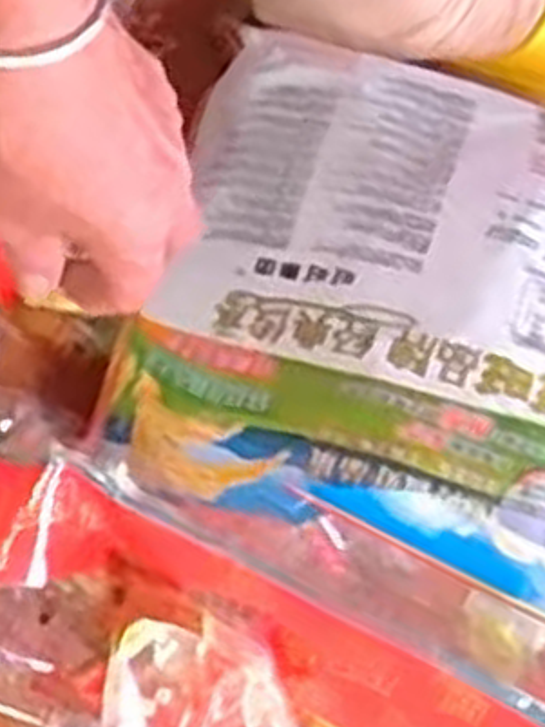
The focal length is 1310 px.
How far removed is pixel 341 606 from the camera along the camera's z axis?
512 mm

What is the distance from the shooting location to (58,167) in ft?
1.221

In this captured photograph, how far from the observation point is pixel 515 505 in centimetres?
50.0

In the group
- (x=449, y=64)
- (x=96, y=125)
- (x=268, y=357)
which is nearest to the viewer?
(x=96, y=125)

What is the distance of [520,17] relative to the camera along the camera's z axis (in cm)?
61.6

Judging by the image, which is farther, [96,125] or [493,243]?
[493,243]

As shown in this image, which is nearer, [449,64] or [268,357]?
[268,357]

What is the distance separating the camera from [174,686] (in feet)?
1.727

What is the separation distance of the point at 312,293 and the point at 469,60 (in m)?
0.153

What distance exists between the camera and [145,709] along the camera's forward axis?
519 mm

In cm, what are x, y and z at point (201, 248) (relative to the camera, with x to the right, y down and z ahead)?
(-3.0, -4.9, 55.3)

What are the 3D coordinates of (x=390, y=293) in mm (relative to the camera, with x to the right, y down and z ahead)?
(47, -28, 532)

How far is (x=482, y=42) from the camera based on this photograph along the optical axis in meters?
0.611

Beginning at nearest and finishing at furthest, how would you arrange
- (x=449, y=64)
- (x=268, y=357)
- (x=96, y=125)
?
(x=96, y=125)
(x=268, y=357)
(x=449, y=64)

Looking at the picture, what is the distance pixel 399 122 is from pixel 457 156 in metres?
0.031

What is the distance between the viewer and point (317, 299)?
53.8 centimetres

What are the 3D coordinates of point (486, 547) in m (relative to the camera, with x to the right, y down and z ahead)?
(0.079, 0.069, 0.494)

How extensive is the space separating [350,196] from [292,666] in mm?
196

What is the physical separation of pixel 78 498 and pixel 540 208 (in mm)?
224

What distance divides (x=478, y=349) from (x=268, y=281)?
9.1 centimetres

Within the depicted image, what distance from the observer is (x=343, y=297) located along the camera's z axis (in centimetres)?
53.5

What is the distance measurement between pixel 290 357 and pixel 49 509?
114mm
